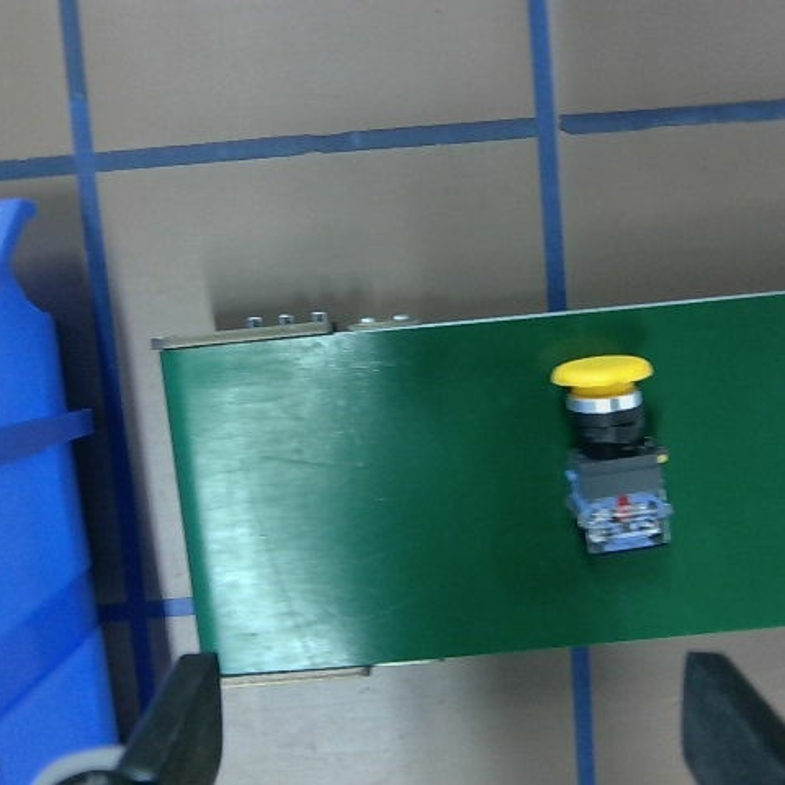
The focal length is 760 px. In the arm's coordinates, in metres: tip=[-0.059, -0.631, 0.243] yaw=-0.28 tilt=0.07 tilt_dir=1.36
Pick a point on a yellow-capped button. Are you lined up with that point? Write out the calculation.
Yellow-capped button: at (609, 375)
Spot straight below the gripper: (433, 508)
Offset right in the image ≈ 0.074 m
Offset up in the image ≈ 0.058 m
Image right, in the arm's axes = (cos(yaw), sin(yaw)) = (cos(-0.28), sin(-0.28)) = (0.961, -0.276)
Image up, in the arm's axes = (-sin(yaw), cos(yaw)) = (0.276, 0.961)
Move = offset right × image right + offset up × image up = 0.074 × (0.961, -0.276) + 0.058 × (0.276, 0.961) = (0.087, 0.035) m
New position = tip + move = (-0.059, -0.631) + (0.087, 0.035) = (0.028, -0.596) m
Length of the move = √(0.087² + 0.035²) = 0.094 m
Lined up (within 0.02 m)? 0.094 ≥ 0.02, so no
